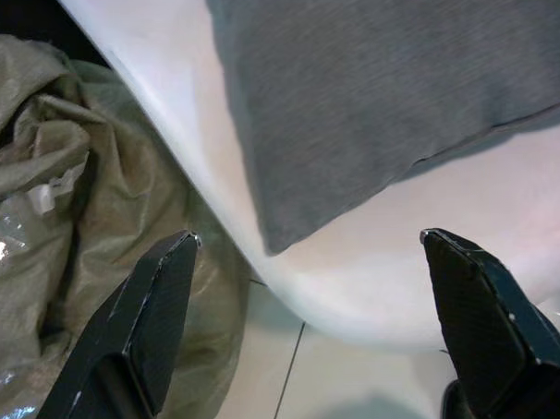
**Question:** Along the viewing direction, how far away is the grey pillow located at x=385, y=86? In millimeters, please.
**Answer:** 204

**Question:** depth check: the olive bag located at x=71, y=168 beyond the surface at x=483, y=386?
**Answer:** yes

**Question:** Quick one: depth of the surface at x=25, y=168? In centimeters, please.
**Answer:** 33.7

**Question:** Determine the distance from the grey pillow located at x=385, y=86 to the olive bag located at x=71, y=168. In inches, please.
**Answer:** 12.1

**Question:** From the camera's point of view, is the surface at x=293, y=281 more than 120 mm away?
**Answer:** yes

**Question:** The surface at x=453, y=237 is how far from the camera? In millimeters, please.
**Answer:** 99

